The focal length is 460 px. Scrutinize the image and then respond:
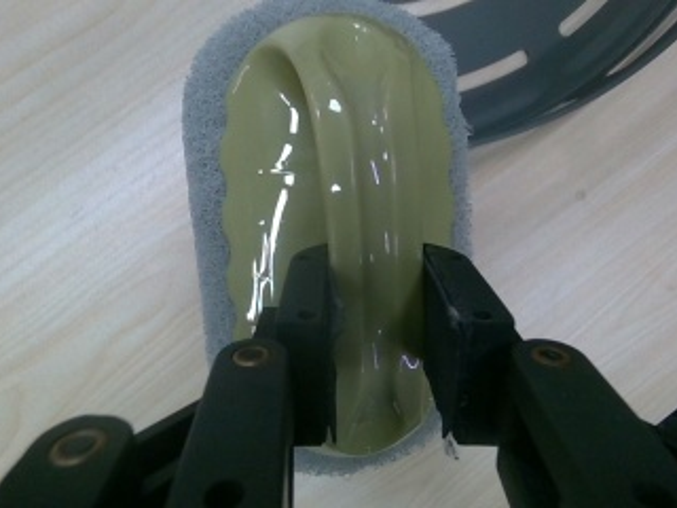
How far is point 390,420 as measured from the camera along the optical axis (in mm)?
99

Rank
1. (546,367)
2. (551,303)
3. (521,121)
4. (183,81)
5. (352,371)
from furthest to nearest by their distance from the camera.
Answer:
(551,303)
(521,121)
(183,81)
(352,371)
(546,367)

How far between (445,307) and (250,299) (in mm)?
48

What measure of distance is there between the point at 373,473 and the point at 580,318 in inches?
5.87

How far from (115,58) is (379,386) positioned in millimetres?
198

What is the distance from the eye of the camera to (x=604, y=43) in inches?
9.54

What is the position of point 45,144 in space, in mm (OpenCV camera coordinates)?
(-136, -51, 210)

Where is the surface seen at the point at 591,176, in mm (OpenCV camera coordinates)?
(140, -43, 255)

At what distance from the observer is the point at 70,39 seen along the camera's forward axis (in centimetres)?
20.6

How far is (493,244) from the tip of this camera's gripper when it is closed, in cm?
15.8

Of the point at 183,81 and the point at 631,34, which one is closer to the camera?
the point at 183,81

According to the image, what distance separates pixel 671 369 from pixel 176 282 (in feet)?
0.970

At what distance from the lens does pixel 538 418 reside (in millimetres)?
62

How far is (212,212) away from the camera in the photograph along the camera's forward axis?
4.27 inches

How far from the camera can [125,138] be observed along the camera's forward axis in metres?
0.215

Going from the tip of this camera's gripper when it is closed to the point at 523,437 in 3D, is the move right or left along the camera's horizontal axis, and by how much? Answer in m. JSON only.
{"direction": "right", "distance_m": 0.020}

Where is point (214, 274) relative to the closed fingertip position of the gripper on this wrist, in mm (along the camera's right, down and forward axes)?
(-39, -2, 2)

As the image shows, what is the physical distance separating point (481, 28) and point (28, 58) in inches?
8.51

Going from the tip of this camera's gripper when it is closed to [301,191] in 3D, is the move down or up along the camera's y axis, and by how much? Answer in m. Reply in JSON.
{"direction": "up", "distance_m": 0.021}

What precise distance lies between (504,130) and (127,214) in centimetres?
19.5

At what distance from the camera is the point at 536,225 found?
0.832 feet

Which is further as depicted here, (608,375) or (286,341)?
(608,375)

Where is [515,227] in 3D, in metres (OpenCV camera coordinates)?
(0.096, -0.014, 0.252)

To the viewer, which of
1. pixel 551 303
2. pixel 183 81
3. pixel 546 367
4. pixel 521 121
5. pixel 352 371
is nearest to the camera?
pixel 546 367

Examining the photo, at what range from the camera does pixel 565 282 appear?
0.859 feet

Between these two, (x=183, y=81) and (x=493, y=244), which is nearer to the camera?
(x=183, y=81)

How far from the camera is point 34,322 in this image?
0.219m
